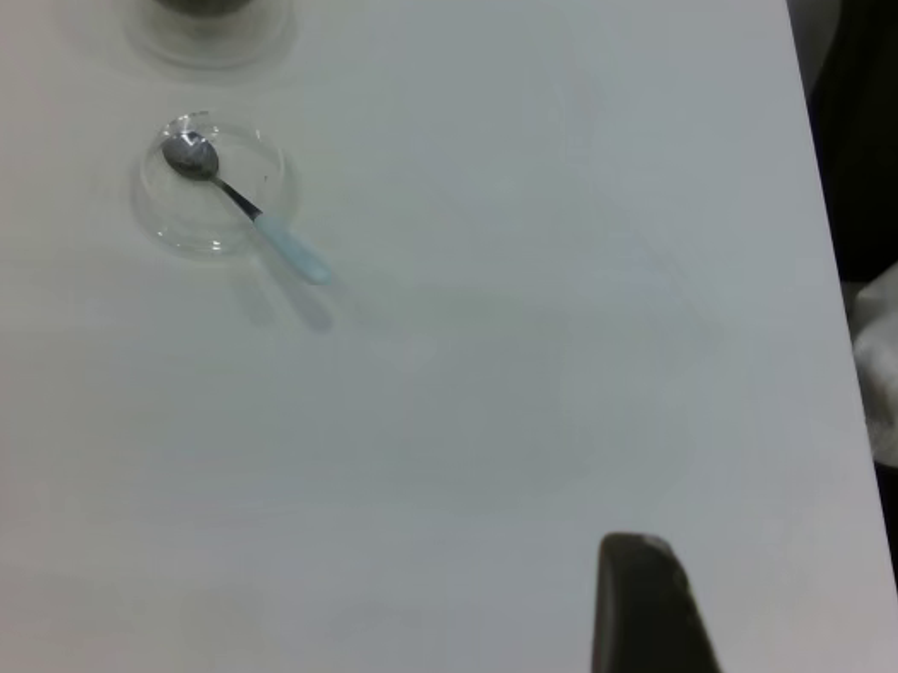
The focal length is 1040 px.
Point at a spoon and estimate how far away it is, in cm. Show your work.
Position in the image: (192, 154)
Edge pixels: (171, 139), (330, 271)
Size in pixels = sqrt((330 - 171)^2 + (271 - 139)^2) = 207 px
Real size ≈ 11.5 cm
Distance from the camera = focal length * real size / size in pixels = 1040 * 11.5 / 207 = 57.8 cm
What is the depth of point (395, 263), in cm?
54.8
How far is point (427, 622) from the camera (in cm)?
45.4
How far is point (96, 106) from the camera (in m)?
0.582
